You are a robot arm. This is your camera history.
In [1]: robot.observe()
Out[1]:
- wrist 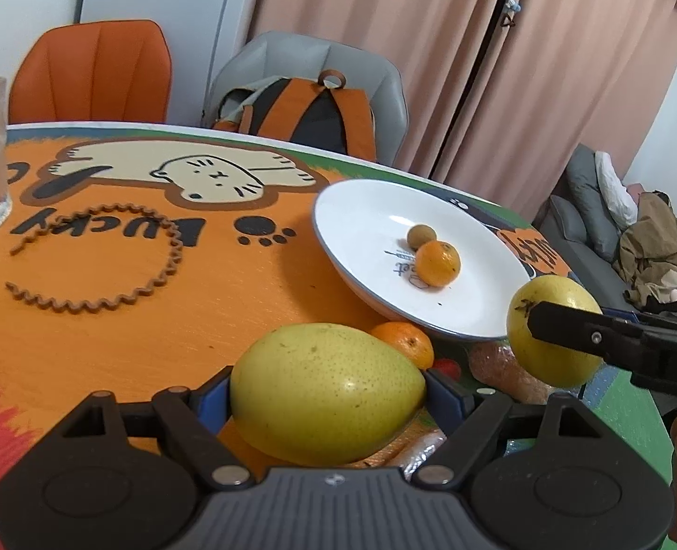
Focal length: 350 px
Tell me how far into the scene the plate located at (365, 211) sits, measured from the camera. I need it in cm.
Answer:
32.7 centimeters
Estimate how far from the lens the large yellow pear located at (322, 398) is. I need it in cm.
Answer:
10.5 centimeters
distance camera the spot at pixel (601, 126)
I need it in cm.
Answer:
157.2 centimeters
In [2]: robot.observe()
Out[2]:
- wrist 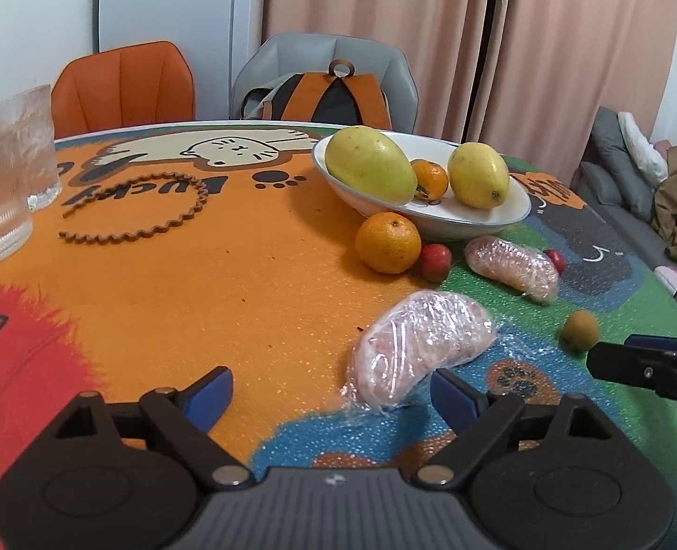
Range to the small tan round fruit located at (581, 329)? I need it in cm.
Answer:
19.0 centimeters
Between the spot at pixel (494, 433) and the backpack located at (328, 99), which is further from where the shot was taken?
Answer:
the backpack located at (328, 99)
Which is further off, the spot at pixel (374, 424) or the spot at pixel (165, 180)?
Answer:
the spot at pixel (165, 180)
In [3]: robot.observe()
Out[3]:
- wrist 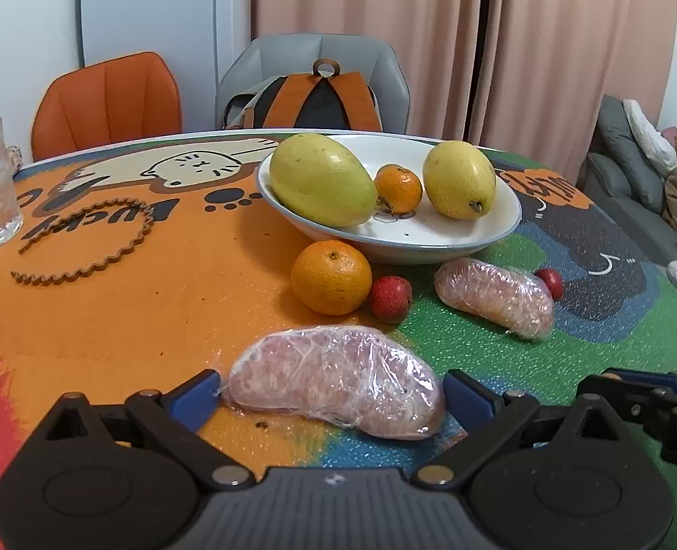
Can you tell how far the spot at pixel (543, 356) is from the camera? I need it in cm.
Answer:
17.9 centimeters
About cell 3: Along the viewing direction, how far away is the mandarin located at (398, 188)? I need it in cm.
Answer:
26.0 centimeters
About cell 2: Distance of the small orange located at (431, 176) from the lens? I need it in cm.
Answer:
30.1 centimeters
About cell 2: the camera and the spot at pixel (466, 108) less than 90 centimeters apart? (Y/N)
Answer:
N
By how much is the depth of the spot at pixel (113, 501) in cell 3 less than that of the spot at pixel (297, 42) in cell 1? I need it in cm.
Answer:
70.4 centimeters
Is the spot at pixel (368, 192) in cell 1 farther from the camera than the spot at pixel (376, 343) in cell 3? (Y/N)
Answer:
Y
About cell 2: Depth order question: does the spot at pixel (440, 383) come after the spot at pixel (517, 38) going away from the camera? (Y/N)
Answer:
N
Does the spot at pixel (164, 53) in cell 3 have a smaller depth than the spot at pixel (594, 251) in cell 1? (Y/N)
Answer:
Y
